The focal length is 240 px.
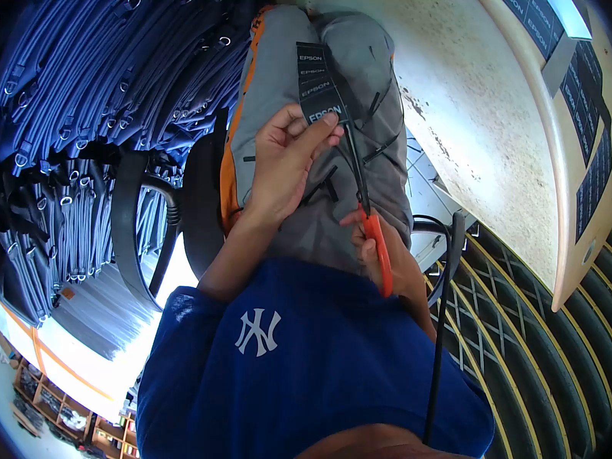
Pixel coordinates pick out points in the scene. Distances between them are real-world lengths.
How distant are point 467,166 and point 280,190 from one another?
49.8 cm

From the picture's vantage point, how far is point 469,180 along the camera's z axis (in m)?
0.508

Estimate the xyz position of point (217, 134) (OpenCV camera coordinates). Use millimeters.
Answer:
(-166, -179, 395)

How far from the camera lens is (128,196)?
0.850ft

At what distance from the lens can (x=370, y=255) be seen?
0.225 metres

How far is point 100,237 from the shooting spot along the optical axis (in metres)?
0.448

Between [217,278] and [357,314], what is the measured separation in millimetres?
179

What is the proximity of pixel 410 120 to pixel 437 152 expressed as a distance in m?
0.126

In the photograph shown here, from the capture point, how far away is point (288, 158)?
0.210 metres

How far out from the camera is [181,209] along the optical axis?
1.454 feet

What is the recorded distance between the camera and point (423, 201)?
3.129 feet

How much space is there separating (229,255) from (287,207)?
3.58 inches

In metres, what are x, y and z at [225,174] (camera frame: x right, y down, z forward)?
(-0.126, -0.087, 0.349)

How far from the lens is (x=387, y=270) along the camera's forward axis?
22.6cm

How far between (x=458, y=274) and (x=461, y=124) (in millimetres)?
892

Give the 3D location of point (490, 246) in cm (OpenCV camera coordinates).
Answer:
(93.9, 8.5, 92.0)

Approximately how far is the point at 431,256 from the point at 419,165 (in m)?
0.507

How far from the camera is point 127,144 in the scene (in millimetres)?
404
